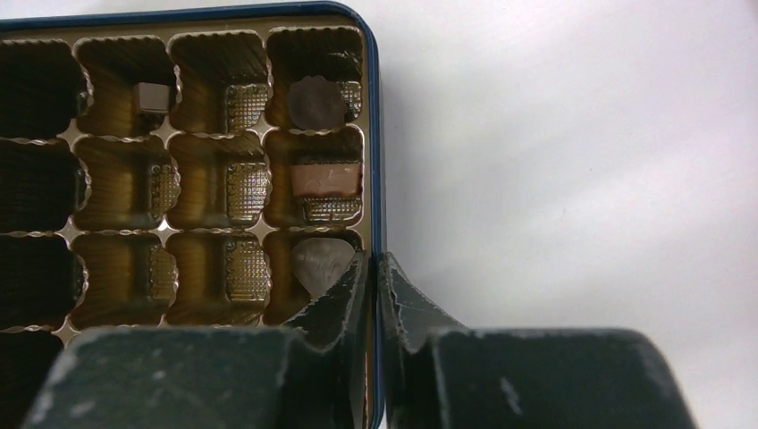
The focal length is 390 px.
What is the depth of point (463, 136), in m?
0.206
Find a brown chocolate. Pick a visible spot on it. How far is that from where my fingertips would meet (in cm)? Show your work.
Where the fingertips would meet: at (372, 259), depth ≈ 15.0 cm
Brown chocolate: at (319, 179), depth ≈ 18.2 cm
Ahead = object depth - fingertip depth = 18.2 - 15.0 = 3.2 cm
Right of the fingertips ≈ -2.5 cm
Down from the fingertips ≈ -3.4 cm
Distance = √(ahead² + right² + down²) = √(3.2² + (-2.5)² + (-3.4)²) = 5.3 cm
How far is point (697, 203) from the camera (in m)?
0.197
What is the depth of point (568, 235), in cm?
20.0
